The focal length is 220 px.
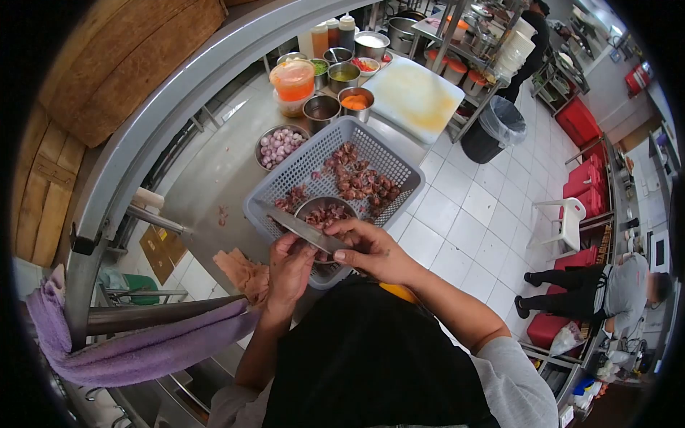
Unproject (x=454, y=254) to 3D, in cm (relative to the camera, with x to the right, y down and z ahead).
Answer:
(79.8, 28.0, 141.6)

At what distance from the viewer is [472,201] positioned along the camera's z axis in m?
1.504

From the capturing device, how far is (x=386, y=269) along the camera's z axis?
312mm

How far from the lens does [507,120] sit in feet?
4.017

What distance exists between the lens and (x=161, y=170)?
1402 mm

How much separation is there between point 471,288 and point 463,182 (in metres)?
0.816

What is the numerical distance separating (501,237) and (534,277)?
0.496m

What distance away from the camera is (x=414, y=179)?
567mm

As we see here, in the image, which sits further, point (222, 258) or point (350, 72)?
point (350, 72)

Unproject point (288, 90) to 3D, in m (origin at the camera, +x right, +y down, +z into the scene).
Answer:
(-0.169, -0.386, 0.598)

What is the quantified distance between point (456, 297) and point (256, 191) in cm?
50.5

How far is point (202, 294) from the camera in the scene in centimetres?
126.5

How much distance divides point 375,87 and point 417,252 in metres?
1.079

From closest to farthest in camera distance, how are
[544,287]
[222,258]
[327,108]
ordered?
[222,258], [327,108], [544,287]

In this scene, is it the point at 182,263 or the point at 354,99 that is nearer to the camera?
the point at 354,99

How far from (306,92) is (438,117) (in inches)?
18.90

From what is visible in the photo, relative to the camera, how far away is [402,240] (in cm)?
145.1

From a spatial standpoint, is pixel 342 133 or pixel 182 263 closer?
pixel 342 133

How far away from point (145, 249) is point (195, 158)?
1360mm

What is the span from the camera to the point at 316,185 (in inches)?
25.55

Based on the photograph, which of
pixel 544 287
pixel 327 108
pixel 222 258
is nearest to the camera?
pixel 222 258

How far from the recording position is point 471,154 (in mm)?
1538

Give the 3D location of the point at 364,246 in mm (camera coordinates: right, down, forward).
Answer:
(38, 56, 375)
